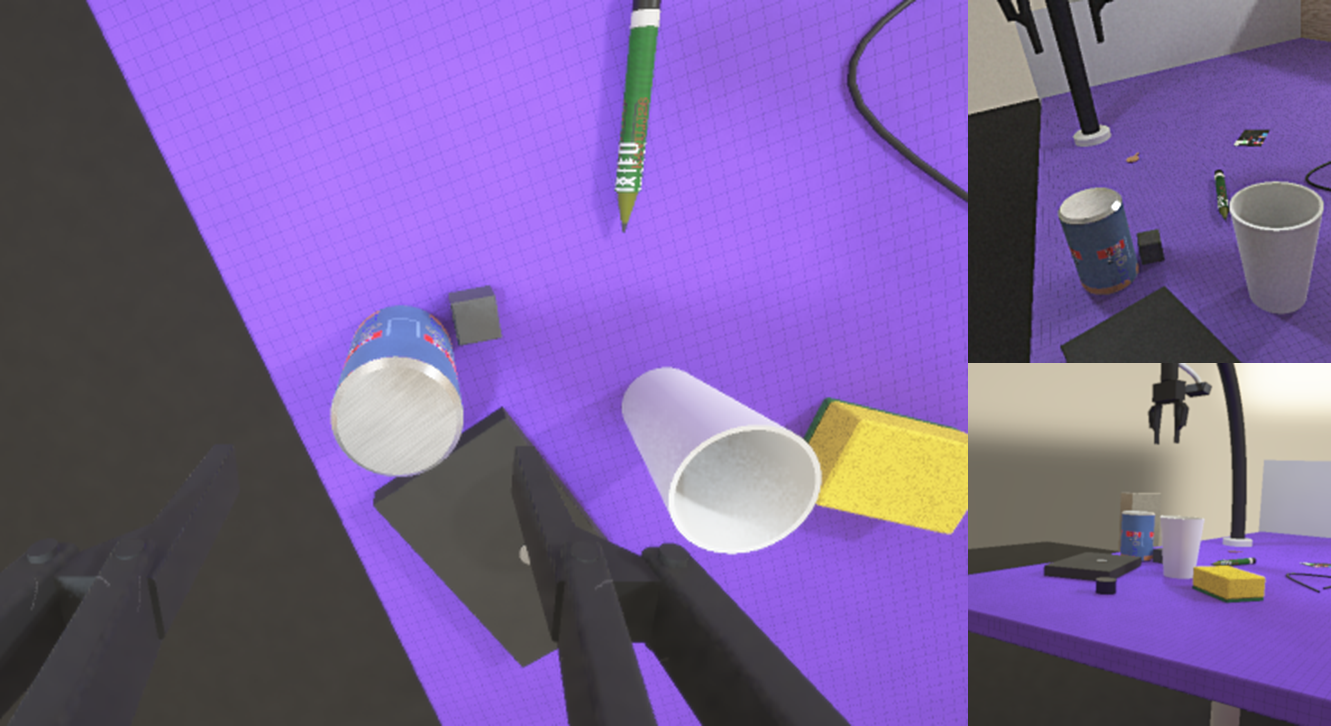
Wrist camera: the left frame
What lateral offset do the fingertips have to make up to be aligned with the box @ (480, 532) in centimeters? Use a full sentence. Measured left/right from the fingertips, the box @ (480, 532) sits 6.0cm right.
What lateral offset do the fingertips have to make up to be aligned with the block @ (474, 314) in centimeters? Use a full sentence. Measured left/right from the fingertips, the block @ (474, 314) sits 4.9cm right.
What lateral offset do the fingertips have to make up to be aligned with the cup @ (728, 473) in centimeters? Use a full sentence. Measured left/right from the fingertips, the cup @ (728, 473) sits 21.9cm right.
What lateral offset do the fingertips have to make up to be aligned with the sponge @ (895, 467) in centimeters? Use a full sentence. Measured left/right from the fingertips, the sponge @ (895, 467) sits 34.8cm right.
What lateral offset do the fingertips have to make up to be aligned with the marker @ (636, 94) in centimeters? Use a full sentence. Measured left/right from the fingertips, the marker @ (636, 94) sits 14.4cm right.
What lateral offset do the fingertips have to make up to be aligned with the can @ (399, 394) in centimeters? Use a full sentence. Measured left/right from the fingertips, the can @ (399, 394) sits 0.1cm right.
Forward distance along the gripper's axis, fingertips to the marker @ (636, 94) in centimeters? Use a full sentence. Looking down the gripper's axis, the fingertips are behind the marker @ (636, 94) by 25.3cm.
